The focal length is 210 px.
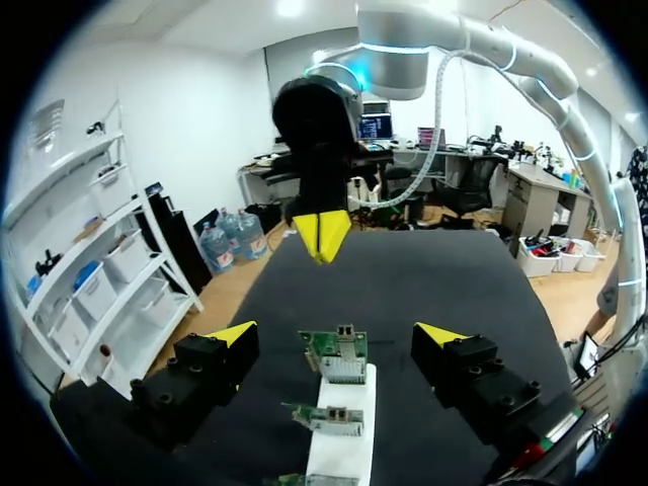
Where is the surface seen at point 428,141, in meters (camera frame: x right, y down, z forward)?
(1.139, -1.280, 2.154)

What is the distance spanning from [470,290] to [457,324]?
101mm

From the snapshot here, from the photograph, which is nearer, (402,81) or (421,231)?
(402,81)

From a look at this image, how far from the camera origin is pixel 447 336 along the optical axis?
0.08 m

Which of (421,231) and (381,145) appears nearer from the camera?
(421,231)

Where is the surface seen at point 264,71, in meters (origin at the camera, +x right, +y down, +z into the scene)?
(-1.122, -2.856, 2.434)

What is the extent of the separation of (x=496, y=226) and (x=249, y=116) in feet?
10.81

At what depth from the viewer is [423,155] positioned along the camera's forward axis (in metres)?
2.22

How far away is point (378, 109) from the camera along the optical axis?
91.34 inches

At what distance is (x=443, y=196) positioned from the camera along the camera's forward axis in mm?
1641

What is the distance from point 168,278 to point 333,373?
5.672 ft

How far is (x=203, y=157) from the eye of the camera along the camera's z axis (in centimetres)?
189.6

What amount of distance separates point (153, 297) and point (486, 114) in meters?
3.94

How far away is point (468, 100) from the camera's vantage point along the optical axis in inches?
73.15

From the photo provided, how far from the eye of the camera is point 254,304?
0.44 meters

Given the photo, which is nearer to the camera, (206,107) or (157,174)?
(157,174)

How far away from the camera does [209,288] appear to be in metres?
1.67
